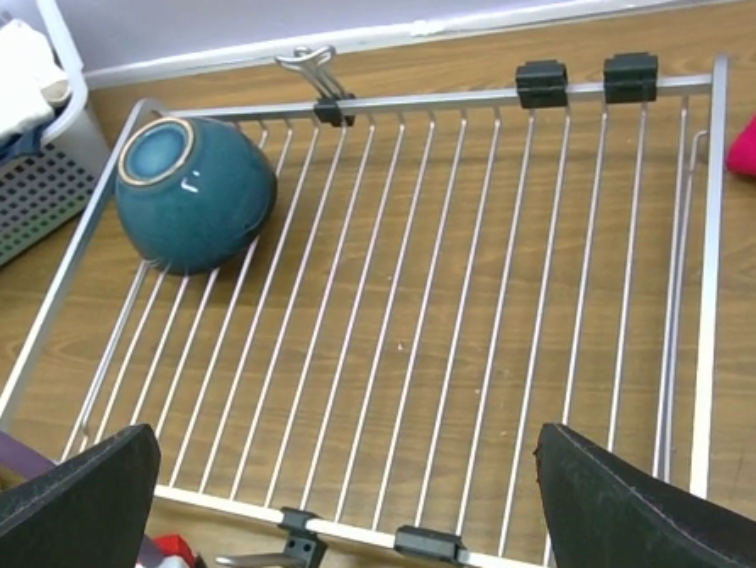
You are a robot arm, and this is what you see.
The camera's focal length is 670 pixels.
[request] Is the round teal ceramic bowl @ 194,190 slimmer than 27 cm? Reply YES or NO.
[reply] YES.
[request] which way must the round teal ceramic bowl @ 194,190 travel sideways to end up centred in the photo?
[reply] right
